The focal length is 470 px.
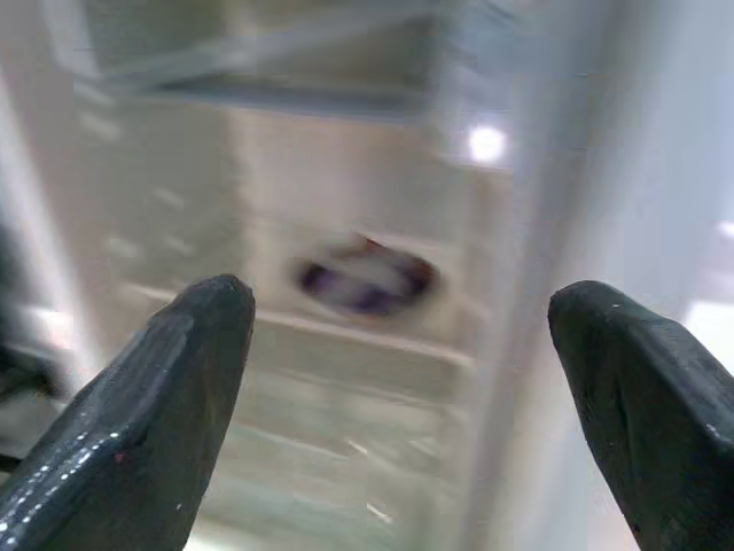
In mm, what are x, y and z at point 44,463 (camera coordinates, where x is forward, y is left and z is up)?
(55, 38, -23)

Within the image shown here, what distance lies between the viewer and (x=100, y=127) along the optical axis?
1.350ft

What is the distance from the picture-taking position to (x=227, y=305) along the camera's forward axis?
3.30 inches

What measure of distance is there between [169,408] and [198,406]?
0.033 ft

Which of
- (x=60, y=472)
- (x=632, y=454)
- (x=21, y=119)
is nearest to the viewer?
(x=60, y=472)

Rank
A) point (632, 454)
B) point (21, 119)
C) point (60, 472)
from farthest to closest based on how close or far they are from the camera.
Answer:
point (21, 119) > point (632, 454) > point (60, 472)

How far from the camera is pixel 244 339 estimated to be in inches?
3.82

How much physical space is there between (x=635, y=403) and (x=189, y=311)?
0.072 m

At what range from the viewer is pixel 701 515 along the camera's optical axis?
0.203ft

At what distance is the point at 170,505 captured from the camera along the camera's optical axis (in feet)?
0.224

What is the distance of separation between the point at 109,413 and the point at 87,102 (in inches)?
16.77

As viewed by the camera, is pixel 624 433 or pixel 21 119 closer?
pixel 624 433

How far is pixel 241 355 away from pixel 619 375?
0.069 m

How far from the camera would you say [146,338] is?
0.069 m

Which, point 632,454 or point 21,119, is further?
point 21,119

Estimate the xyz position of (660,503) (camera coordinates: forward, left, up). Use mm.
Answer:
(69, -44, -35)

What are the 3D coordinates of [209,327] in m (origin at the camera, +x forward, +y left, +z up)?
(0.074, 0.025, -0.009)

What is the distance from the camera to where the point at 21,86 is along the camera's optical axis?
359 millimetres

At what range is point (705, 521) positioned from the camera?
0.061 meters

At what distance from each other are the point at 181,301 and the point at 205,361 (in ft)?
0.044

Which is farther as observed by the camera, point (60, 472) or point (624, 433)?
point (624, 433)

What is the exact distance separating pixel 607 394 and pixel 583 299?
0.73 inches

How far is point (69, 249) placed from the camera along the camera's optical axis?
0.413 meters
